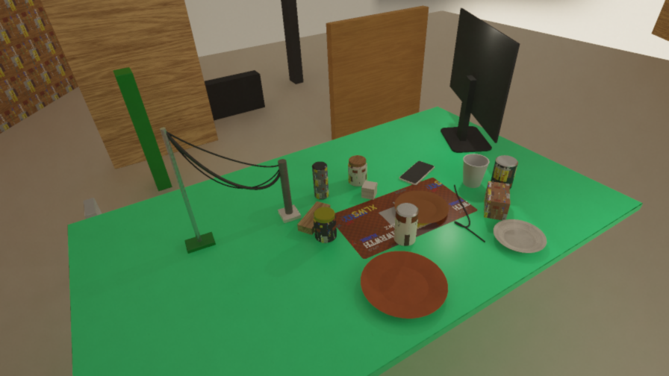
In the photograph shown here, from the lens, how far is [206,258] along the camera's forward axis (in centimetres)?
117.0

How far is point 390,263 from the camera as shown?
111.1 cm

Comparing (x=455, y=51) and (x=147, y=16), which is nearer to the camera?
(x=455, y=51)

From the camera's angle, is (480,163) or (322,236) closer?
(322,236)

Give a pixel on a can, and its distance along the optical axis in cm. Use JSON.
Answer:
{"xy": [405, 224], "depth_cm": 112.2}

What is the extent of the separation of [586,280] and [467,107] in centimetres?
101.8

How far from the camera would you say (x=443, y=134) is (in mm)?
1728

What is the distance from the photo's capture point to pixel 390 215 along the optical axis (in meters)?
1.30

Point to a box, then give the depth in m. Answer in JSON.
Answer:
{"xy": [496, 201], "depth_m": 1.228}

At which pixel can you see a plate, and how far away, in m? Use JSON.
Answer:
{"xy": [520, 236], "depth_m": 1.189}

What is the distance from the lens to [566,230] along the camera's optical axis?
1.21 m

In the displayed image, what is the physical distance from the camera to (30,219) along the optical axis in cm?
235.0

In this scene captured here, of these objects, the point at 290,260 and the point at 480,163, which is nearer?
the point at 290,260

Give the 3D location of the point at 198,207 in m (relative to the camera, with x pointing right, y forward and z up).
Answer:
(-0.485, 1.381, -0.068)

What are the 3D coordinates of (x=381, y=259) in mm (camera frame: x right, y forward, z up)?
(135, 1116, -208)

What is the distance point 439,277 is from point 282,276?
43.7 cm

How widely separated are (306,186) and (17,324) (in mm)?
1478

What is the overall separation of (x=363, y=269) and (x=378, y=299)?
103 millimetres

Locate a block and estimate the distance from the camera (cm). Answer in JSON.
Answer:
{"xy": [369, 189], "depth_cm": 135.4}

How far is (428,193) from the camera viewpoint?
53.91 inches

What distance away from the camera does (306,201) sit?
138.5 centimetres
